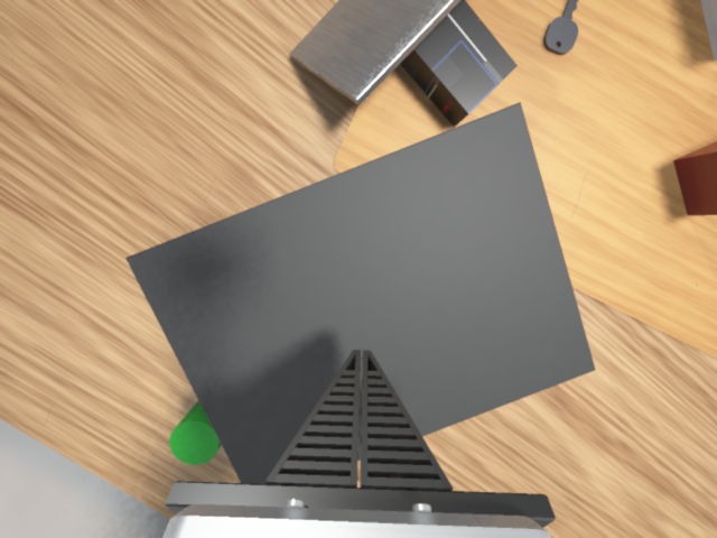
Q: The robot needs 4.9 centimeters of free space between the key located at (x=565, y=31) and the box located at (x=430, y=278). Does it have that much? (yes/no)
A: Yes.
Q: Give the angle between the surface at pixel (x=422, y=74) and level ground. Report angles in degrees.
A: 90
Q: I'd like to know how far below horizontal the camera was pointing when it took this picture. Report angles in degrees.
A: 81
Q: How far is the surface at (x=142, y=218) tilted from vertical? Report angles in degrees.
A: 90
